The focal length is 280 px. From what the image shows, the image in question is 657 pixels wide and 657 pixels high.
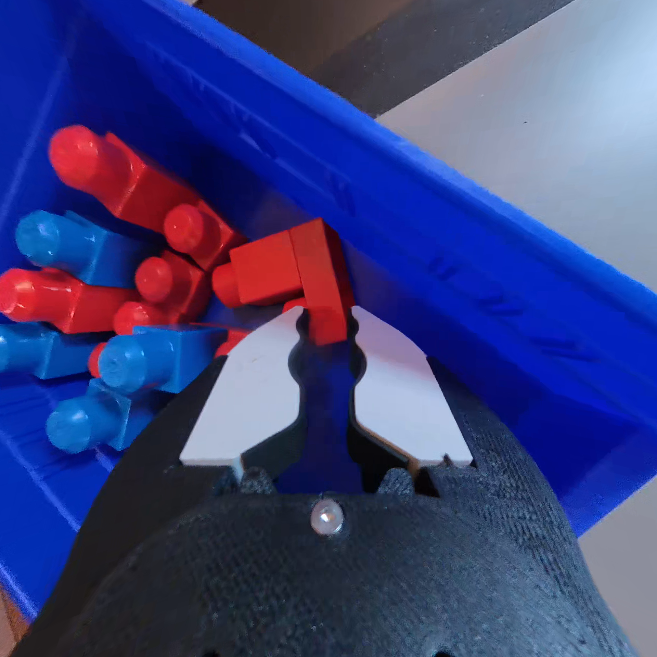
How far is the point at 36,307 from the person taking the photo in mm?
141

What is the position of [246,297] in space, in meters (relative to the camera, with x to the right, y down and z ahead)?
(-0.046, -0.017, 0.154)

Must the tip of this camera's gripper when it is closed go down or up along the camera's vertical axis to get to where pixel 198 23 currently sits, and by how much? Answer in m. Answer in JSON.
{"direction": "up", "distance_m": 0.075}

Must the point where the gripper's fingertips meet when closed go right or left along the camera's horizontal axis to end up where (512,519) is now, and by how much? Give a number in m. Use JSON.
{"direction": "right", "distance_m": 0.036}

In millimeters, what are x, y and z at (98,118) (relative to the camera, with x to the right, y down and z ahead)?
(-117, -107, 140)

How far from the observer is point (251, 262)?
0.151 metres

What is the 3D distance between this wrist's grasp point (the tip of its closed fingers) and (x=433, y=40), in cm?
16.2

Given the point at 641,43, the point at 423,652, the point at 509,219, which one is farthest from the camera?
the point at 641,43

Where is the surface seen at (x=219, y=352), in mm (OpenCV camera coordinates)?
(-60, 13, 152)

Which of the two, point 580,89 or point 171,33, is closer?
point 171,33

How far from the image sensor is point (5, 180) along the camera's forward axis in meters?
0.131

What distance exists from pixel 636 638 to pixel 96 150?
1.161 ft

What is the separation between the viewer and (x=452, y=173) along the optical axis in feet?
0.207

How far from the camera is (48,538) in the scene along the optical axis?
0.418ft

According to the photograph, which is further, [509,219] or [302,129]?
[302,129]

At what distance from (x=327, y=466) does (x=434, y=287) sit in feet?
0.428

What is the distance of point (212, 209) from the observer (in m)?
0.173

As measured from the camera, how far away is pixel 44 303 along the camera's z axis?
0.142 meters

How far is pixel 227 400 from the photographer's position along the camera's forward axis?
78 mm

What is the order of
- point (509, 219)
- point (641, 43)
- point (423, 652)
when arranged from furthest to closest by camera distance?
point (641, 43)
point (509, 219)
point (423, 652)

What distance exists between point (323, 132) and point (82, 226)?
0.144m

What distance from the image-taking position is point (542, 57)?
14.0cm

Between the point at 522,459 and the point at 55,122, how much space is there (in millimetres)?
226

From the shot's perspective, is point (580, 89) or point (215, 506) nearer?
point (215, 506)

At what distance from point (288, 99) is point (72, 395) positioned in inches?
8.63

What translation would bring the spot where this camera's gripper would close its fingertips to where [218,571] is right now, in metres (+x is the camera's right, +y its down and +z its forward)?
(-0.017, 0.047, -0.101)
